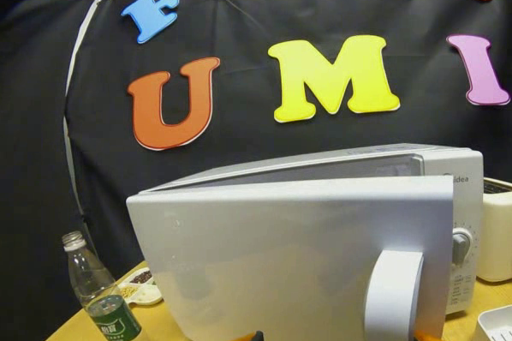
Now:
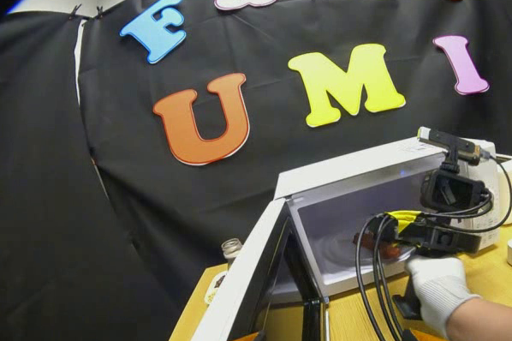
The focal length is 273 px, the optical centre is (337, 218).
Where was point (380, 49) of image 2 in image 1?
[379, 42]
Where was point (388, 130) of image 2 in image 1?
[370, 135]
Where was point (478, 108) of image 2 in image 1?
[492, 126]
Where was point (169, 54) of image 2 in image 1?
[156, 35]
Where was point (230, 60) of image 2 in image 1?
[210, 44]
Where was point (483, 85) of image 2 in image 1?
[502, 97]
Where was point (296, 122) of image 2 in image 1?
[264, 114]
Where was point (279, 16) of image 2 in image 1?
[272, 1]
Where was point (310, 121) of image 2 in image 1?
[279, 115]
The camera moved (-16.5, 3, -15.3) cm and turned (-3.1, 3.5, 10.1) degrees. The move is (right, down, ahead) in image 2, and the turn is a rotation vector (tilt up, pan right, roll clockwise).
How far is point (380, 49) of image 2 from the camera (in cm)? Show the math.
Same point in image 1: (379, 42)
Lens distortion: too large to triangulate
Depth by eye ≈ 75.9 cm
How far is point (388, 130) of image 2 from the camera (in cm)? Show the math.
Same point in image 1: (370, 135)
Lens distortion: too large to triangulate
Depth by eye ≈ 84.1 cm
